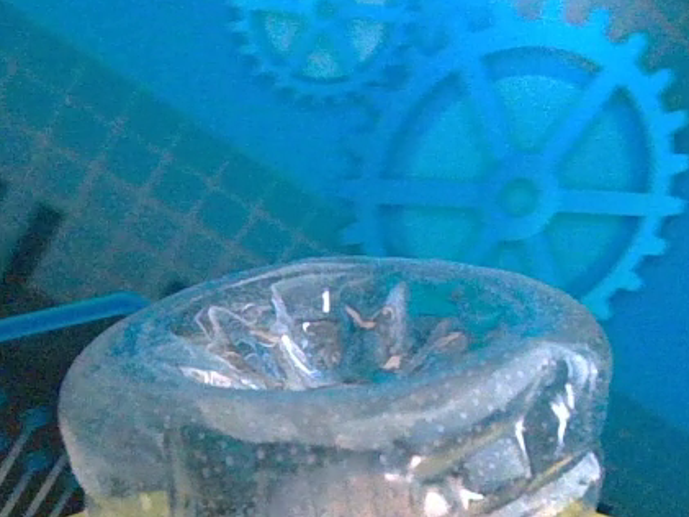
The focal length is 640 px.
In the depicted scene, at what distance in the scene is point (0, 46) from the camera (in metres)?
0.42

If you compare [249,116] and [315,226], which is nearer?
[249,116]

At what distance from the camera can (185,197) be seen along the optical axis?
0.47m

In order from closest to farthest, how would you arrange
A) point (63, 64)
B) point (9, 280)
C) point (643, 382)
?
1. point (63, 64)
2. point (9, 280)
3. point (643, 382)

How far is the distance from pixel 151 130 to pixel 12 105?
92 millimetres

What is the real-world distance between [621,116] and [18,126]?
441mm

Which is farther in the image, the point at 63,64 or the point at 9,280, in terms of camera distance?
the point at 9,280

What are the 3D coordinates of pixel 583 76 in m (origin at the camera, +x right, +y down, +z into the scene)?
(0.179, -0.136, 0.484)

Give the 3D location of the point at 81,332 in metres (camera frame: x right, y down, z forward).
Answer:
(-0.206, 0.059, 0.495)

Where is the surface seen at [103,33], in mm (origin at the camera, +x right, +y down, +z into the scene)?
(-159, -148, 430)

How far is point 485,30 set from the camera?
464mm

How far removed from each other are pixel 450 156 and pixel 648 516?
1.471 ft

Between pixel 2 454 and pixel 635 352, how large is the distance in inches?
22.09

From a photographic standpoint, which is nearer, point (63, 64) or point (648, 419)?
point (63, 64)

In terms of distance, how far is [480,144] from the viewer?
0.49m

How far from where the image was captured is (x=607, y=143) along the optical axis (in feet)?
1.66

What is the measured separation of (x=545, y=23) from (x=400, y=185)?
15.5cm

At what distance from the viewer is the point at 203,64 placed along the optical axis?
44.5 centimetres

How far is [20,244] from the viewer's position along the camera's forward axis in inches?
18.37

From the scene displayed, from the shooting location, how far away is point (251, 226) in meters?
0.49

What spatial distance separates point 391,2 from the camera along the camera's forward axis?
44.9 cm

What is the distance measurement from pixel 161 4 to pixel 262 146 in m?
0.11

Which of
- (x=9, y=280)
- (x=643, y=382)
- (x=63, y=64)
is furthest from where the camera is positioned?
(x=643, y=382)
